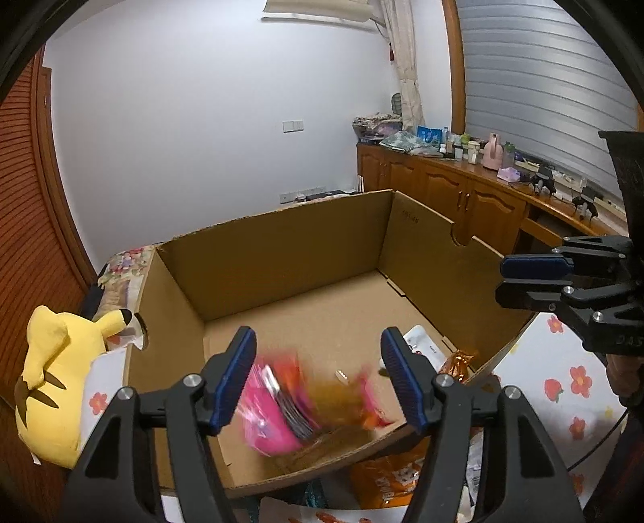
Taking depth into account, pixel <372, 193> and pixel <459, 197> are 4 ft apart.
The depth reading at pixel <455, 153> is 4 ft.
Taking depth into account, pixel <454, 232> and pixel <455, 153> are 5 ft apart.
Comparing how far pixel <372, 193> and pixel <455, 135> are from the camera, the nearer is pixel <372, 193>.
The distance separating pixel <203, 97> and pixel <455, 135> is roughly 6 ft.
